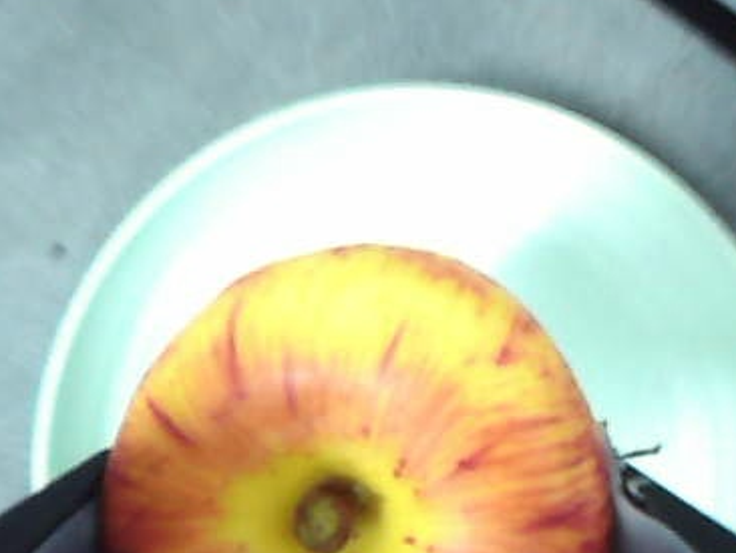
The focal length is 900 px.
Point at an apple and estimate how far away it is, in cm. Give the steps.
Pixel: (356, 509)
Endpoints: (104, 529), (608, 482)
Size in pixels = sqrt((608 - 104)**2 + (529 - 482)**2) = 506 px
Actual size ~ 6.1 cm
Distance from the camera = focal length * actual size / size in pixels = 900 * 6.1 / 506 = 10.8 cm
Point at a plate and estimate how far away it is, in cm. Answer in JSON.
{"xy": [509, 183], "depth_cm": 24.9}
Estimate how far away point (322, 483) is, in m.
0.106
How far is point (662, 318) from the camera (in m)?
0.243
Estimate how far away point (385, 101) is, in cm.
24.1
